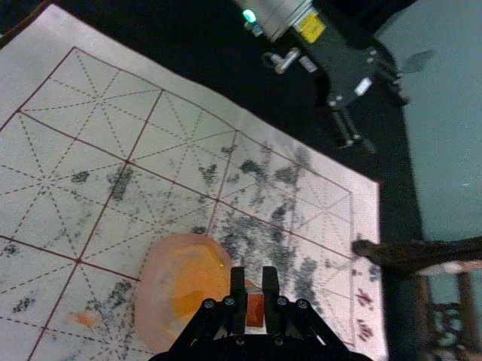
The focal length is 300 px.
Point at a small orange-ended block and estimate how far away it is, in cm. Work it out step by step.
Location: (254, 315)
Edge pixels: (254, 326), (256, 293)
Size in the image = √((256 − 254)² + (326 − 293)²) = 33 px
Physical size ≈ 1.8 cm
Distance = focal length × physical size / size in the image = 300 × 1.8 / 33 = 16.4 cm
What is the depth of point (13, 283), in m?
0.21
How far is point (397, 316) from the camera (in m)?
0.38
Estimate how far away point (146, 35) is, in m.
0.36
